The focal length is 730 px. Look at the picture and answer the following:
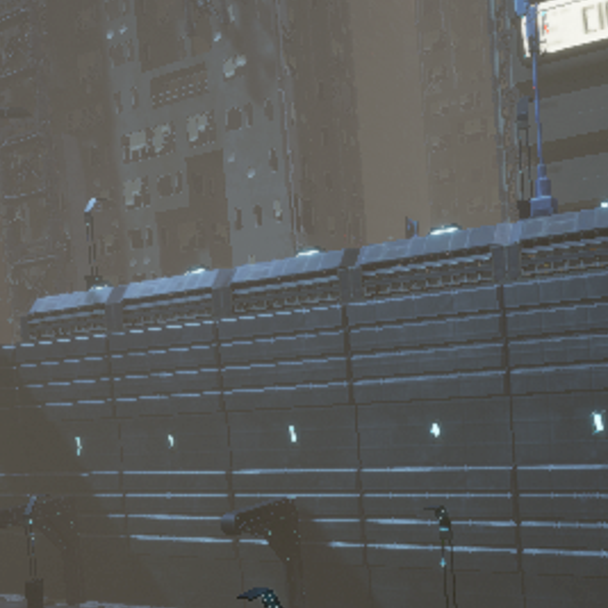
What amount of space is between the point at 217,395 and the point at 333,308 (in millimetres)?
6415

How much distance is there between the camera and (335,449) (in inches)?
1063

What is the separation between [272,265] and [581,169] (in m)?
15.2

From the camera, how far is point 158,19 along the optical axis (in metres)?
54.7

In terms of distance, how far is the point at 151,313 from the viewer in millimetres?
32775

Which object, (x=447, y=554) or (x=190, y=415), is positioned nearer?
(x=447, y=554)

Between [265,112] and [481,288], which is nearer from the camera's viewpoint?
[481,288]

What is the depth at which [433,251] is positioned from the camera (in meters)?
25.5

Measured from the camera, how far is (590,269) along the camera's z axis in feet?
72.7

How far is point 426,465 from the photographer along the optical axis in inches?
986

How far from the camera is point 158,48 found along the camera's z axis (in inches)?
2148

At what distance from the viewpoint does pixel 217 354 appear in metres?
30.2

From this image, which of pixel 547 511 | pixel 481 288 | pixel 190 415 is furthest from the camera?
pixel 190 415

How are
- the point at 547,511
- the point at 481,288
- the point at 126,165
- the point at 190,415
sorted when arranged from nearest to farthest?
1. the point at 547,511
2. the point at 481,288
3. the point at 190,415
4. the point at 126,165

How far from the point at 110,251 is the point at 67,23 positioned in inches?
614

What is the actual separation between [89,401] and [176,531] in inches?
282

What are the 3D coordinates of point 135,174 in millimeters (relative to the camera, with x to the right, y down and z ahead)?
(-10603, -8097, 53331)

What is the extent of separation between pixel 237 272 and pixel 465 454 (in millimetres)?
12167

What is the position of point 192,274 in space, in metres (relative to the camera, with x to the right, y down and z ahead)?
(-4.38, -0.98, 32.36)

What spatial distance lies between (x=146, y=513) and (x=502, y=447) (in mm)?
16660

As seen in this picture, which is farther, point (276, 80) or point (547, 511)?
point (276, 80)

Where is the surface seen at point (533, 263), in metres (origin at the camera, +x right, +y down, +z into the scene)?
(7.53, -1.30, 23.28)

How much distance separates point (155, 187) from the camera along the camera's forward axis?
52.3 metres
